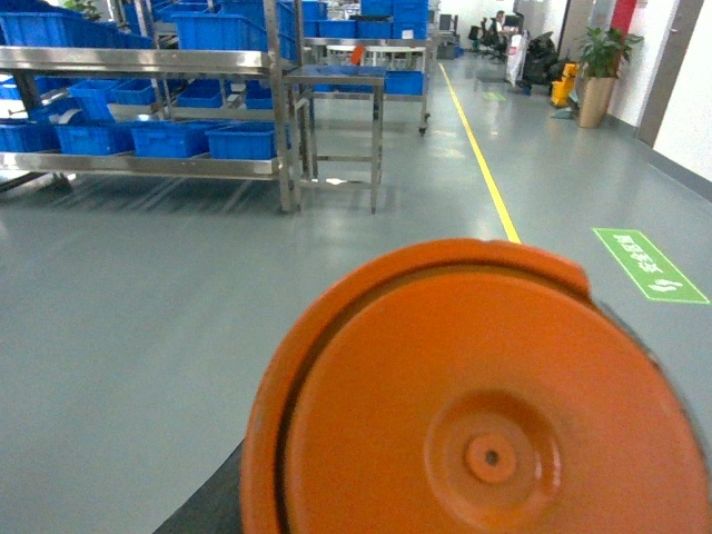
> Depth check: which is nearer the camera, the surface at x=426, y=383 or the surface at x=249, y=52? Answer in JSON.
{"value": "surface at x=426, y=383"}
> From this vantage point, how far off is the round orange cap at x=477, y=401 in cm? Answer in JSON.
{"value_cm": 7.9}
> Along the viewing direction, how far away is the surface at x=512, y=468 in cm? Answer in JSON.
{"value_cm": 7.4}
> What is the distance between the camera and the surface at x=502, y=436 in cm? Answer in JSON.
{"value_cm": 7.7}
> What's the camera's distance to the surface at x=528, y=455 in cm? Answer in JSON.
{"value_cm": 7.6}
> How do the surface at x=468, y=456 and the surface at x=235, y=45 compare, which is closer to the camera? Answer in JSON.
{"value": "surface at x=468, y=456"}
